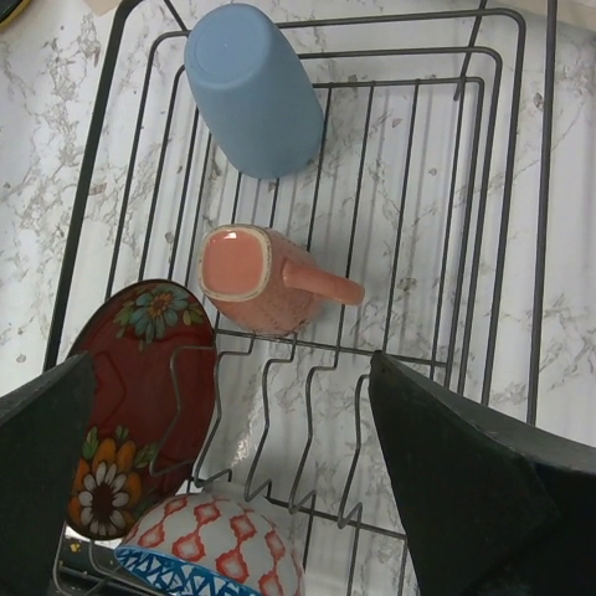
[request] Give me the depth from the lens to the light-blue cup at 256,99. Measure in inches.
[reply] 11
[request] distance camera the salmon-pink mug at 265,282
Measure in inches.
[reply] 10
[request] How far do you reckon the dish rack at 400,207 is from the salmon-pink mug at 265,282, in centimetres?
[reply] 15
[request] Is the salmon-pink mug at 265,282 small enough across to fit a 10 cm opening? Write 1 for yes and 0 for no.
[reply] 1
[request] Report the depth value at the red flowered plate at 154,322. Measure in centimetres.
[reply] 31
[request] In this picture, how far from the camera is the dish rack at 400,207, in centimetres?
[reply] 35
